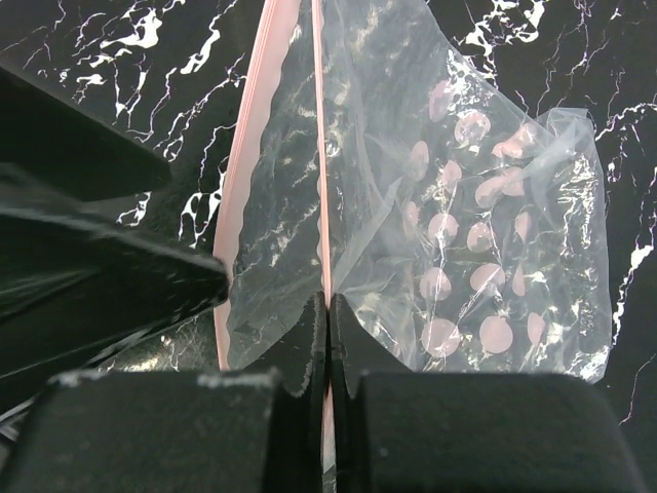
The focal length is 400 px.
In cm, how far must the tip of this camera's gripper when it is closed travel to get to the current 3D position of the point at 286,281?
14.4

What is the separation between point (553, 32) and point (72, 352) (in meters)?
0.469

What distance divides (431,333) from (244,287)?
13.7cm

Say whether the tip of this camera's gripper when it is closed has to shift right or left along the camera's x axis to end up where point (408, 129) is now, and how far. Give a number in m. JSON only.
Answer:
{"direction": "right", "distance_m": 0.062}

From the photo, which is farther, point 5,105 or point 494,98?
point 494,98

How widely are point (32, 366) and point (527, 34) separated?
457 millimetres

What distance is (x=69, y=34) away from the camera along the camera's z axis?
0.348 meters

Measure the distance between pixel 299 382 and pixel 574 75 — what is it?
435 mm

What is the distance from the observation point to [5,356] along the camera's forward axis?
86mm

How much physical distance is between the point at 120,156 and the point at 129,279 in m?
0.072

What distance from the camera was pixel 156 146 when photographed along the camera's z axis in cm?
33.7

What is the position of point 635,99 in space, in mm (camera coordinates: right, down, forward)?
(292, -146, 382)

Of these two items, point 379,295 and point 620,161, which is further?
point 620,161

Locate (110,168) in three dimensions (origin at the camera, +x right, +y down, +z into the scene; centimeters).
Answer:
(-8.1, -3.0, 14.6)

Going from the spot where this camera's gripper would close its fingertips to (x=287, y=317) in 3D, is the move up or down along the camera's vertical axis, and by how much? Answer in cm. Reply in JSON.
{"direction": "down", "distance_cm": 2.8}

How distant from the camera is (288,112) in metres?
0.289

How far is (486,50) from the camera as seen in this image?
14.89 inches

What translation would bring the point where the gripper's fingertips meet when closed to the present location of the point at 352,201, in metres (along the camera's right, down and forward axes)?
(0.016, -0.056, 0.148)

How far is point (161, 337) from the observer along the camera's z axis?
1.022 feet

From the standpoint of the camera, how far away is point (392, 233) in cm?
29.7

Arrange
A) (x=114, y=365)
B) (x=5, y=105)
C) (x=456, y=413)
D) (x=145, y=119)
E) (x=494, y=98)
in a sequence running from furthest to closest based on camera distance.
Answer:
(x=494, y=98)
(x=145, y=119)
(x=114, y=365)
(x=5, y=105)
(x=456, y=413)

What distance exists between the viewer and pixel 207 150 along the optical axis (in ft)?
1.115

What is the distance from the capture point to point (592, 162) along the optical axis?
1.199ft

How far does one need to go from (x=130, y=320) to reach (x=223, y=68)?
1.031ft

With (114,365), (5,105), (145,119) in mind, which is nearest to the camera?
(5,105)

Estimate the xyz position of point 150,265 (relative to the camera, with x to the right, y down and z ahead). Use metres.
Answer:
(-0.043, 0.003, 0.095)

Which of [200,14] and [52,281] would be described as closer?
[52,281]
